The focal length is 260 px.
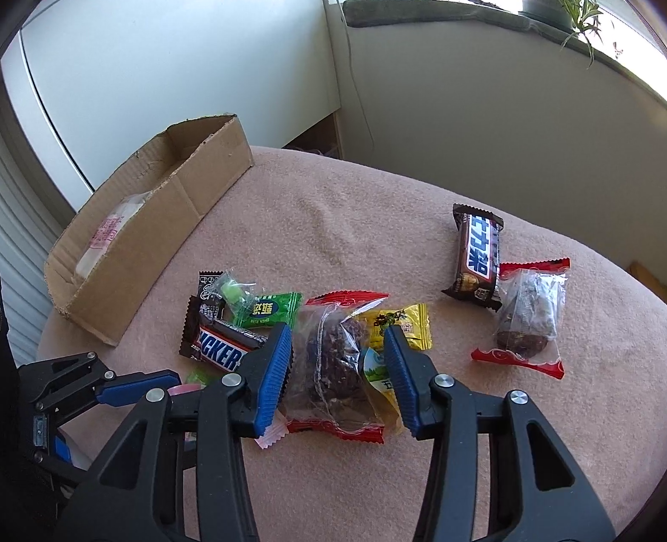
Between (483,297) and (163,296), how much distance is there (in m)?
0.238

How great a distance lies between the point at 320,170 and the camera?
0.241m

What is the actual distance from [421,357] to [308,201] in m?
0.166

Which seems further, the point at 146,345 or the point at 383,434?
the point at 146,345

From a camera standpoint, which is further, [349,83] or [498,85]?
[349,83]

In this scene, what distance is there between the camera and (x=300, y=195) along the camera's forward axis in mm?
225

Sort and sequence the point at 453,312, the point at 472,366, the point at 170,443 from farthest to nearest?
the point at 453,312 > the point at 472,366 > the point at 170,443

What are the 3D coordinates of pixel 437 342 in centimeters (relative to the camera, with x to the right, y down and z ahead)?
(6.0, 4.2, 13.9)

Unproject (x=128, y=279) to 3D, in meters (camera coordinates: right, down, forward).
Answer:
(-0.166, 0.008, 0.165)

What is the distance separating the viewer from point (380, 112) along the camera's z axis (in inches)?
22.59

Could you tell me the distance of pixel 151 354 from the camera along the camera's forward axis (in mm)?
157

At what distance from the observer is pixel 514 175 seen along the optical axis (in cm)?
47.9

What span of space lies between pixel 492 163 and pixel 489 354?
22.12 inches

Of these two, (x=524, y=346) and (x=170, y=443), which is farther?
(x=524, y=346)

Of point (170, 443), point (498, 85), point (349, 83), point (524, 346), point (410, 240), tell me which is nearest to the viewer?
point (170, 443)

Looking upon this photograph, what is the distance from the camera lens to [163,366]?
0.150 meters

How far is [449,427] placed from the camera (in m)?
0.056

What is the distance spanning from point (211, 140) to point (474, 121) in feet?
1.745

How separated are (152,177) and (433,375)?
40.1 centimetres

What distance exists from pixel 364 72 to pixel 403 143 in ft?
0.703

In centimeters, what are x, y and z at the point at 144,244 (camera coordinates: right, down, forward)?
(-15.4, -2.0, 17.3)

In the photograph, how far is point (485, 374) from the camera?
0.122m

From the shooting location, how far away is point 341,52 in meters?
0.488
